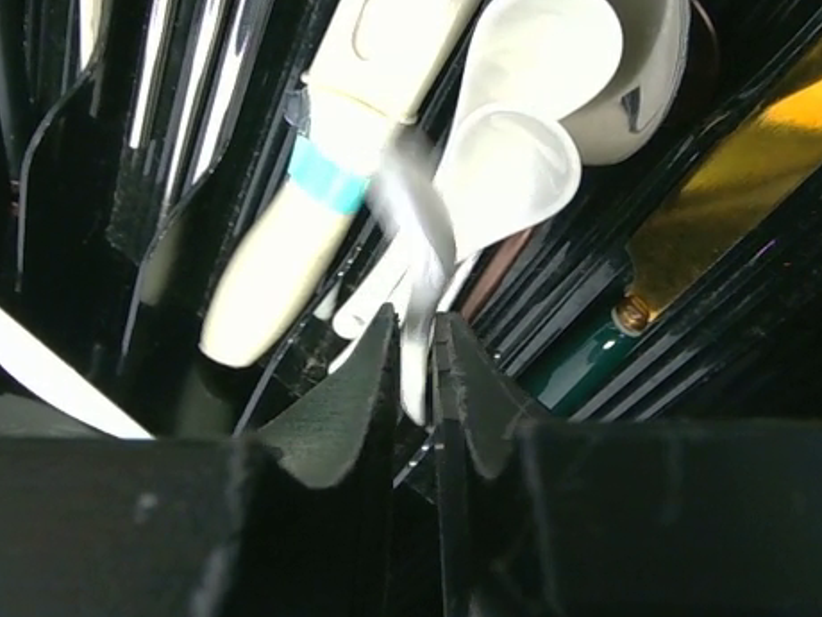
What direction, left or right, puts the gripper in line with the white spoon @ column 545, row 52? Answer: Right, no doubt.
How much does the wrist need to advance for the fingertips to be even with the white spoon @ column 545, row 52? Answer: 1.8 centimeters more.
